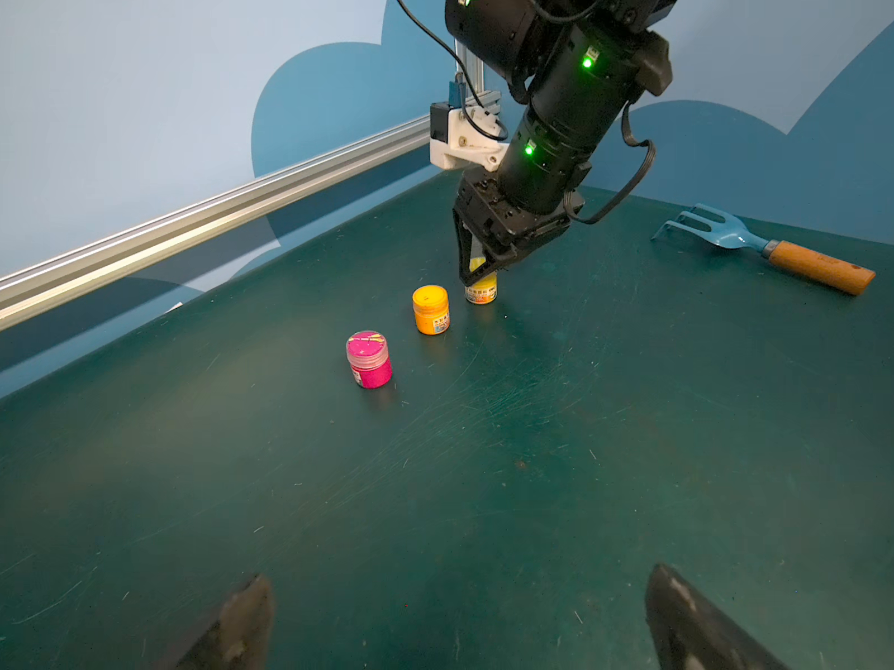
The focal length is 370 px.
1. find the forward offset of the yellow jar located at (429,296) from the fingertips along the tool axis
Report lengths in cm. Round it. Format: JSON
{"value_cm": 27}
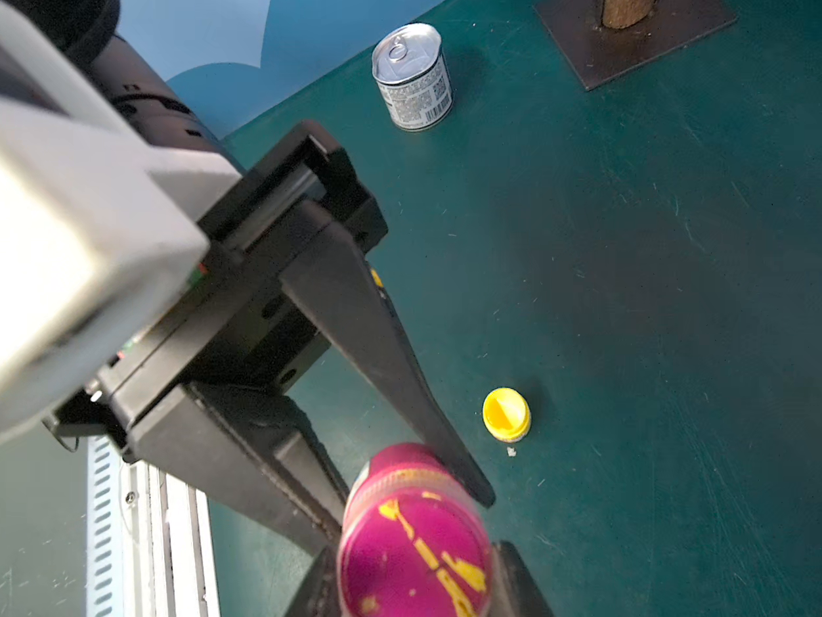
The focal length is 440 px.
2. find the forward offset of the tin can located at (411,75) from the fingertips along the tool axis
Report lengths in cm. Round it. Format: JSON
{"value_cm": 43}
